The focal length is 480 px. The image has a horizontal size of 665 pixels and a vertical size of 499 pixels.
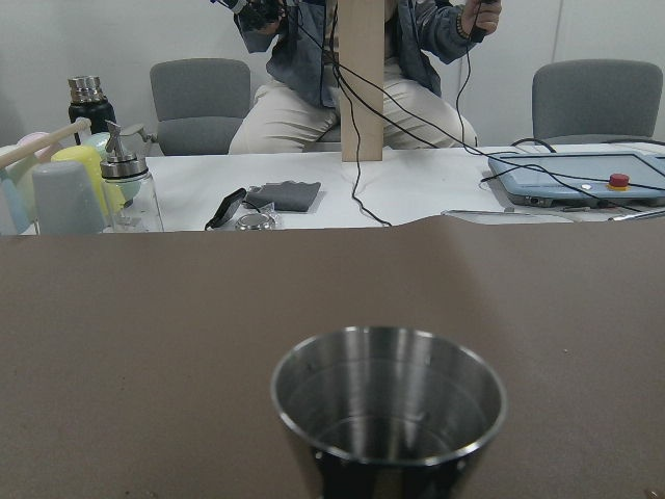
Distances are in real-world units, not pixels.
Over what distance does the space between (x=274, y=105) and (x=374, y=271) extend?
100.1 cm

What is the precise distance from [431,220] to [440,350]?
0.922 ft

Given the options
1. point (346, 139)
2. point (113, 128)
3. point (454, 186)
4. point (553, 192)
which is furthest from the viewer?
point (346, 139)

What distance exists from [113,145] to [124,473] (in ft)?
1.34

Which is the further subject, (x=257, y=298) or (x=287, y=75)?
(x=287, y=75)

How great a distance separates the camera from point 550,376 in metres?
0.30

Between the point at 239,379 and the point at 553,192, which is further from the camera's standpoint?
the point at 553,192

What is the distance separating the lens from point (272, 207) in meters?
0.82

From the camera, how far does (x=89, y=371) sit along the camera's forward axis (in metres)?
0.32

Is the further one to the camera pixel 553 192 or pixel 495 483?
pixel 553 192

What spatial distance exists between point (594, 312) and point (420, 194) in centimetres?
54.8

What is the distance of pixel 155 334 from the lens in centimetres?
36.0

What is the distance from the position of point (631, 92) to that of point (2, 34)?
2548 millimetres

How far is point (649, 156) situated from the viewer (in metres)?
0.94

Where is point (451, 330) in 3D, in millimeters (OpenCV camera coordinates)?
(86, 57, 352)

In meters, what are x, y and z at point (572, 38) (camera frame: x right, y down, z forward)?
(1.074, -0.959, 2.164)

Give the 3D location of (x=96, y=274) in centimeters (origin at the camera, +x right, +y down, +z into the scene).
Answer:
(-21.8, 2.1, 44.4)

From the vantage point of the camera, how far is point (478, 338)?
34.2 cm

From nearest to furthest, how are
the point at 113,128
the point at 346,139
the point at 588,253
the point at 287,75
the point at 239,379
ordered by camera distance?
1. the point at 239,379
2. the point at 588,253
3. the point at 113,128
4. the point at 346,139
5. the point at 287,75

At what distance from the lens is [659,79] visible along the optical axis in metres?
1.59

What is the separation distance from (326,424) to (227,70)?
80.73 inches

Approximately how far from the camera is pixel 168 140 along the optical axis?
2102 mm

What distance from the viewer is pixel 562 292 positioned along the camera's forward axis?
39.2 centimetres
